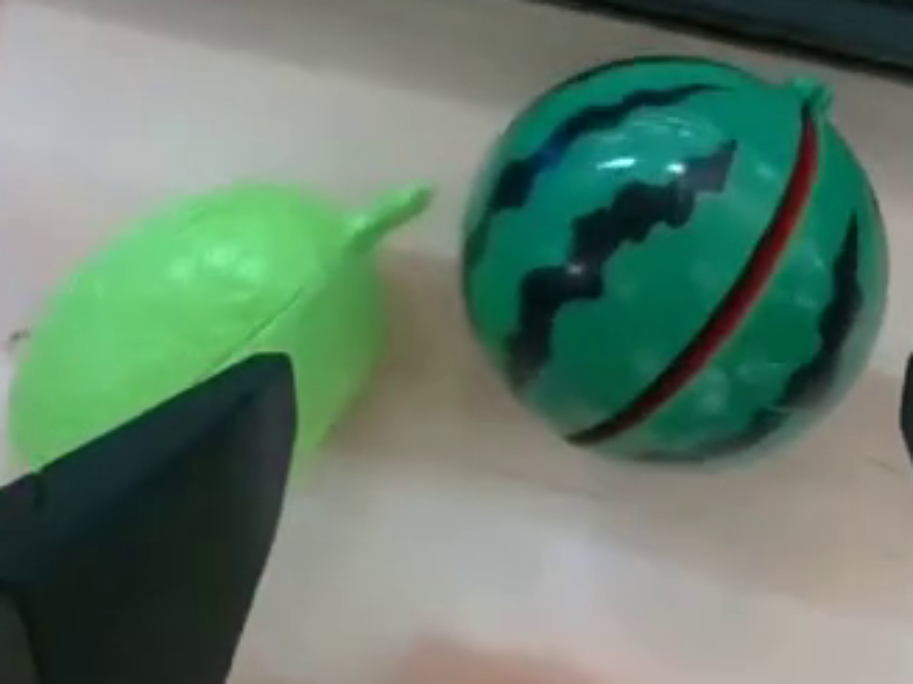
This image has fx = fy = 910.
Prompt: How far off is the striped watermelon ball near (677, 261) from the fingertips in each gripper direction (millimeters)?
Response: right 8, up 9, forward 20

